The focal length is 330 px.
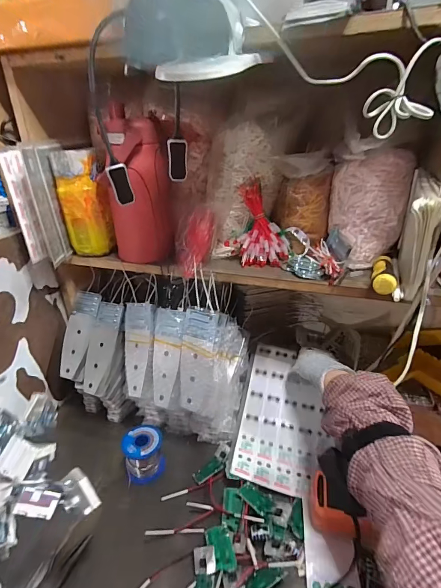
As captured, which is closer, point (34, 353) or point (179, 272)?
point (179, 272)

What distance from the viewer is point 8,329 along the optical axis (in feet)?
1.779

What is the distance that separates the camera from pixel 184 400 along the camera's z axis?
1.720 feet

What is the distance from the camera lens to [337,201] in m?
0.503

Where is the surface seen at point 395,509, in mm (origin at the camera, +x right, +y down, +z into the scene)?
(142, 175, 269)

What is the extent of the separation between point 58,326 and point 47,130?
346 mm

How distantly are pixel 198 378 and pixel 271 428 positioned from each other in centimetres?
18.1

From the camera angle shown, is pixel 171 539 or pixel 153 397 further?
pixel 153 397

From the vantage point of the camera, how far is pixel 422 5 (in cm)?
31.5

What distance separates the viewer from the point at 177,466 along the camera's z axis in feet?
1.787

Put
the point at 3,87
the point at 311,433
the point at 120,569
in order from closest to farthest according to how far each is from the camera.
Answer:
the point at 120,569
the point at 3,87
the point at 311,433

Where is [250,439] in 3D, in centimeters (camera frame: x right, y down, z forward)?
(5.2, 24.9, 56.7)

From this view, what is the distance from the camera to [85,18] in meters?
0.407

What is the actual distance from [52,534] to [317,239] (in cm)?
56.9

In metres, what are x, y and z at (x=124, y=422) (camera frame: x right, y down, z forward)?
(-0.187, 0.250, 0.648)

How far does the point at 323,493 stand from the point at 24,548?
1.310 feet

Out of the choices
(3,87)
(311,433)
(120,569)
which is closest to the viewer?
(120,569)

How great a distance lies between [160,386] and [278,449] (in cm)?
22.5

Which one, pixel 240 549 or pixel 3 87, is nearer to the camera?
pixel 240 549

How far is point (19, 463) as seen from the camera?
0.318m

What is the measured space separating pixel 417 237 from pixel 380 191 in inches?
4.68

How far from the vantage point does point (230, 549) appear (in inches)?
16.65

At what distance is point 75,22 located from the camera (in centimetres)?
41.0
